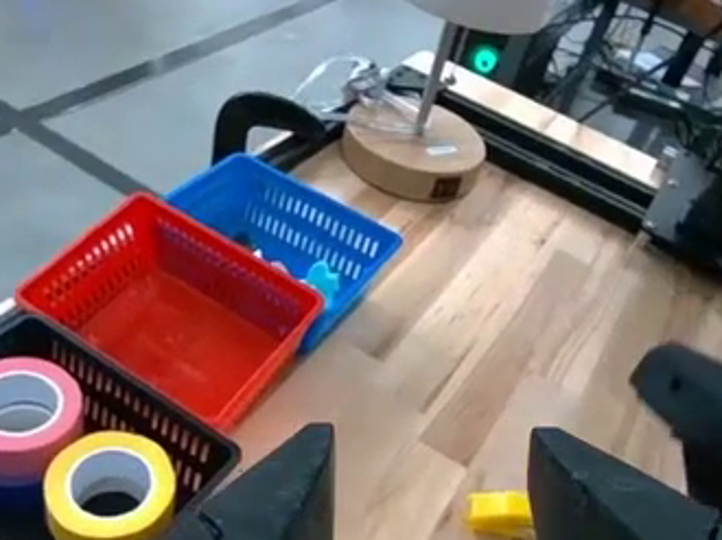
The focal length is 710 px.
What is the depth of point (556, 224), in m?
0.699
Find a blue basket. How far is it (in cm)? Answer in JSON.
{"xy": [246, 200], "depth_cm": 57.0}
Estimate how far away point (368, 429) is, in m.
0.470
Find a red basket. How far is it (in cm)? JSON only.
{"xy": [173, 300], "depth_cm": 49.4}
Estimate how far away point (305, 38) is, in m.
2.947
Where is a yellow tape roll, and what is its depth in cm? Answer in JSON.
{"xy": [114, 462], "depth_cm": 35.8}
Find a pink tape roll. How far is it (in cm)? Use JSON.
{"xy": [18, 405], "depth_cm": 37.5}
